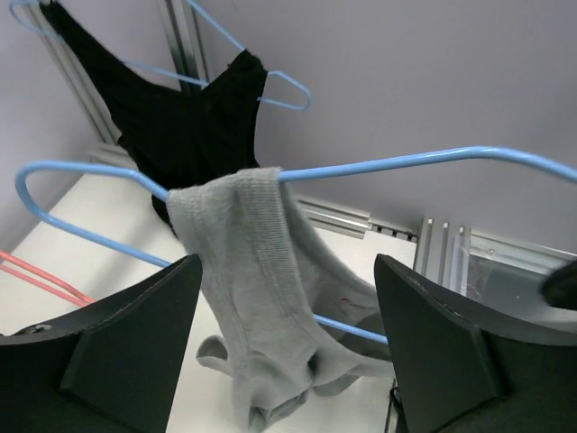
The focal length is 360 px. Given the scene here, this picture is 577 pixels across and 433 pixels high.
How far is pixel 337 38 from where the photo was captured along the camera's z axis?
1.461 ft

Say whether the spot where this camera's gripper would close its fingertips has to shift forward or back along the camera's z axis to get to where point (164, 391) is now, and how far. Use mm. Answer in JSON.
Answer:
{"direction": "back", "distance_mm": 42}

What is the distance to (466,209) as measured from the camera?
2.087ft

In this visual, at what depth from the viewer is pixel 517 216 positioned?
2.009ft

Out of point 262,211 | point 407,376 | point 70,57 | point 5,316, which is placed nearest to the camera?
point 407,376

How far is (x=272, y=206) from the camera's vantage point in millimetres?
131

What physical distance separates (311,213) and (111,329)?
59.5cm

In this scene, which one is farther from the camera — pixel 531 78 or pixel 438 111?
pixel 438 111

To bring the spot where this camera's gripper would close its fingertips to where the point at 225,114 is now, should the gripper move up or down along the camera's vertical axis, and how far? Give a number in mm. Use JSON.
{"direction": "up", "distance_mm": 156}

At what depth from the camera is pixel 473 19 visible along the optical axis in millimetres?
386

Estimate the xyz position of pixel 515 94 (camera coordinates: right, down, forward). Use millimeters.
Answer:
(284, -161, 441)

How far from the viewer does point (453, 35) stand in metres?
0.406

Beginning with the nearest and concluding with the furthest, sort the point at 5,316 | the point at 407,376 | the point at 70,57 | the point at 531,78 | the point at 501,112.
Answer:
the point at 407,376
the point at 531,78
the point at 501,112
the point at 5,316
the point at 70,57

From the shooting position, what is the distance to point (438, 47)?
42.2 cm

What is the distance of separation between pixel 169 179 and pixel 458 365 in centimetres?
64.8

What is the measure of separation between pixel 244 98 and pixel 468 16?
10.46 inches

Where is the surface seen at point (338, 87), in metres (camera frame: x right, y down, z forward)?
(0.069, -0.194, 0.507)

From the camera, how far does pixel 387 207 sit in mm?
692

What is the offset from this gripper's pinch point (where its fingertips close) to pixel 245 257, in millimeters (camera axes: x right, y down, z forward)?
(-18, -2, 4)

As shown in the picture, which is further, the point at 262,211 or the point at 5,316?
the point at 5,316

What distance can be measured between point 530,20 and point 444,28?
8.4 centimetres

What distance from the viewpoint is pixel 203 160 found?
0.564 meters

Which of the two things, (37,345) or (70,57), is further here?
(70,57)

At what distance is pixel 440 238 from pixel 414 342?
0.611 m

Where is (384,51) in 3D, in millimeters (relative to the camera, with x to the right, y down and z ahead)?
(119, -215, 444)

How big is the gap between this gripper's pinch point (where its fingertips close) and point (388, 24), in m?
0.384

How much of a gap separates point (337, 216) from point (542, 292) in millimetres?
496
